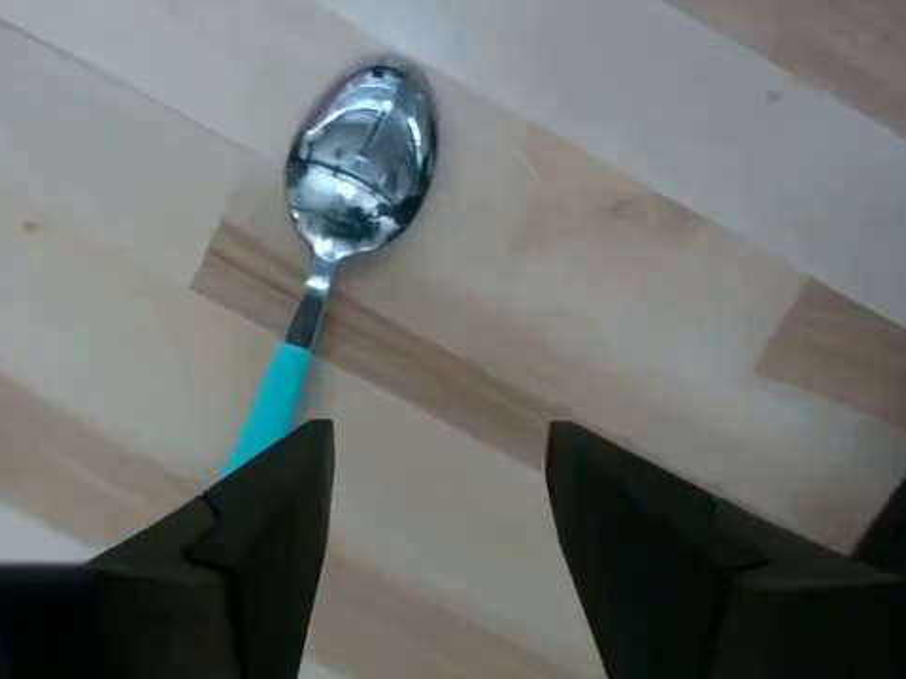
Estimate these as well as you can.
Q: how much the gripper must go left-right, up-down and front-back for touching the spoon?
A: left by 1.6 centimetres, up by 4.7 centimetres, forward by 7.7 centimetres
